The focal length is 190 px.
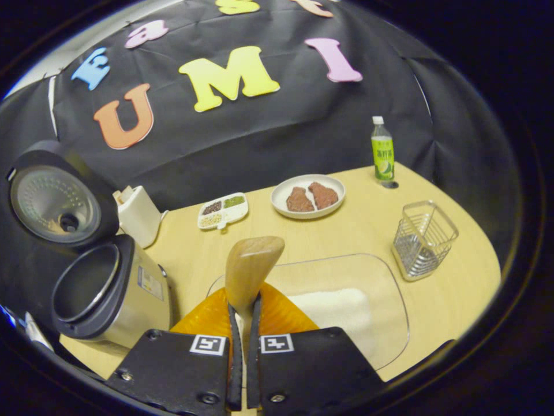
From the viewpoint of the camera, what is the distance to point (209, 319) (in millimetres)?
80

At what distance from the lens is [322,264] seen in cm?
32.4

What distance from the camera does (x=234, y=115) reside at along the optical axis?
0.623 m

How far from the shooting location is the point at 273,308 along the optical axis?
9.9 centimetres

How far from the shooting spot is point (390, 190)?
459 millimetres

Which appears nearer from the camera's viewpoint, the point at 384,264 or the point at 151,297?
the point at 151,297

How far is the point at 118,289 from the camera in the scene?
14.6cm

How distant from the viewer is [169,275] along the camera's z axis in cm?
36.4

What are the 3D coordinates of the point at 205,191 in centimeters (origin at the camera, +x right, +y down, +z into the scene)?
(-30.4, -8.2, 75.5)

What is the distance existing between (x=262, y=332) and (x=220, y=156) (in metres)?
0.725

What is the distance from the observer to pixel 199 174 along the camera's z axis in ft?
2.341

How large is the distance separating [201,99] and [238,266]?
0.749m

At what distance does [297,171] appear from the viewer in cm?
76.7

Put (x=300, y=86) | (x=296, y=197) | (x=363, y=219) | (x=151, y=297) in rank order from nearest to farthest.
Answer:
1. (x=151, y=297)
2. (x=363, y=219)
3. (x=296, y=197)
4. (x=300, y=86)

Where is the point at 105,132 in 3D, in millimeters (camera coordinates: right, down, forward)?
(-739, -408, 495)

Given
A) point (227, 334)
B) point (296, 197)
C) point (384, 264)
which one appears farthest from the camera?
point (296, 197)

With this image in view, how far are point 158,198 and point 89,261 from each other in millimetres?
585

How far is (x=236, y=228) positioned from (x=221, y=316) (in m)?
0.403

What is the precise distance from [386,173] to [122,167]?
1.021m

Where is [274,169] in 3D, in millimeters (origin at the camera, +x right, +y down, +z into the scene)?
(-5, -178, 753)

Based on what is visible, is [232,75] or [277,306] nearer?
[277,306]

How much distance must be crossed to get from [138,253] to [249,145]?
0.598 meters
